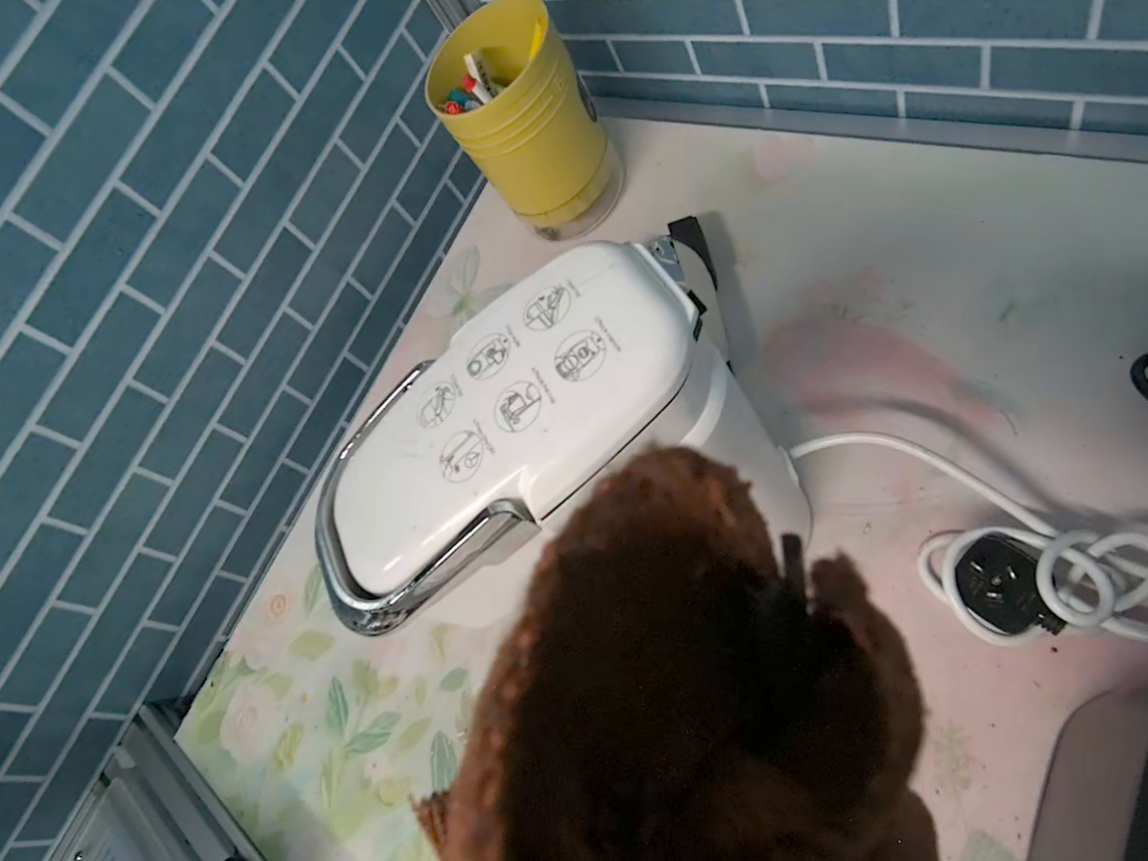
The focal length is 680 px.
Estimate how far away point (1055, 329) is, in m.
0.440
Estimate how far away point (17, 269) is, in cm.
50.0
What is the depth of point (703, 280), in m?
0.542
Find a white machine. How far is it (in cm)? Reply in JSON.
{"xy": [584, 374], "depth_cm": 27.9}
